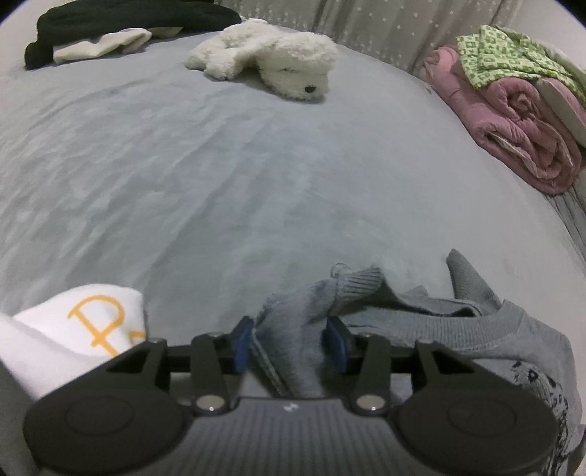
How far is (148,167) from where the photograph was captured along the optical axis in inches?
8.30

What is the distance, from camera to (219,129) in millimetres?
272

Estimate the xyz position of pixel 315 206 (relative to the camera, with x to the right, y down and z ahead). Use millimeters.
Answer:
(23, -45, 236)

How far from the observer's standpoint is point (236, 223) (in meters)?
0.202

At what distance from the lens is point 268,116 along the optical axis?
1.043 ft

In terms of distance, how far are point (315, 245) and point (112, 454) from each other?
0.189m

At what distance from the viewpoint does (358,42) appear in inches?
61.98

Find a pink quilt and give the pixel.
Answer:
(513,121)

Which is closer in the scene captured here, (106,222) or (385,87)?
(106,222)

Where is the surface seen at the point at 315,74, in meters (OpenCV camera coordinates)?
(0.041, -0.290, 0.361)

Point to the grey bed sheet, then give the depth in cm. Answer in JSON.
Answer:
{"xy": [219, 164], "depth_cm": 23.6}

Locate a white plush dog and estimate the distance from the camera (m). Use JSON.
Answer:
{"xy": [271, 55], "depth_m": 0.329}

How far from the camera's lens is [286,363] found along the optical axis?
133 millimetres

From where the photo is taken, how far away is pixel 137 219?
178 mm

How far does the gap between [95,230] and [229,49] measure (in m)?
0.379

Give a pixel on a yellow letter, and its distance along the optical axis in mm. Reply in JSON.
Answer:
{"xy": [96, 333], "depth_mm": 99}

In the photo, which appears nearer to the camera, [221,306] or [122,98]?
[221,306]

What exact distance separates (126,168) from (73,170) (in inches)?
2.27

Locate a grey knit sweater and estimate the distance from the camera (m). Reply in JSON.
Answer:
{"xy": [421, 322], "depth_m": 0.158}

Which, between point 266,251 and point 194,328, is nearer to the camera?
point 194,328

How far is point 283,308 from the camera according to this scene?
0.142 m

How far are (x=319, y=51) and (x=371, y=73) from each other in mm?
490
